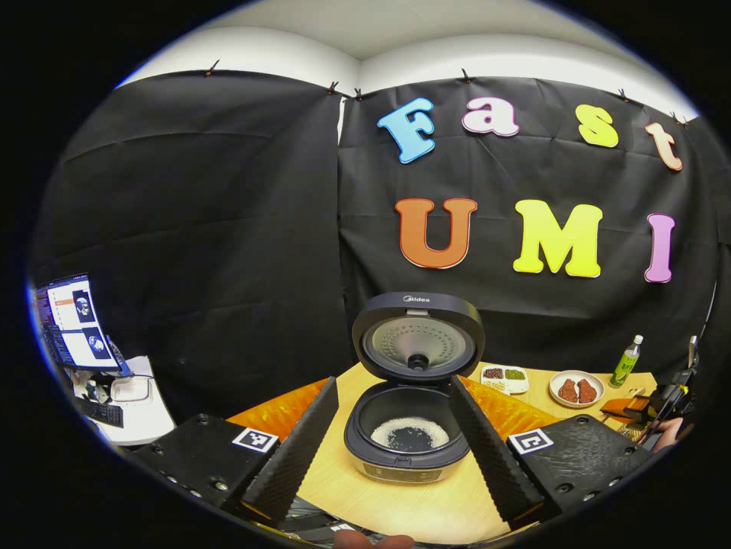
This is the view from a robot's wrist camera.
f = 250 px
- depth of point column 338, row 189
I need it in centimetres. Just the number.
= 100.9
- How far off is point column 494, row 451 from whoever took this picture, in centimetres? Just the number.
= 5.8
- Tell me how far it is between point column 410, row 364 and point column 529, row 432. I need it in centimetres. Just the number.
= 39.0
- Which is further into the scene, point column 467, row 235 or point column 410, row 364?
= point column 467, row 235
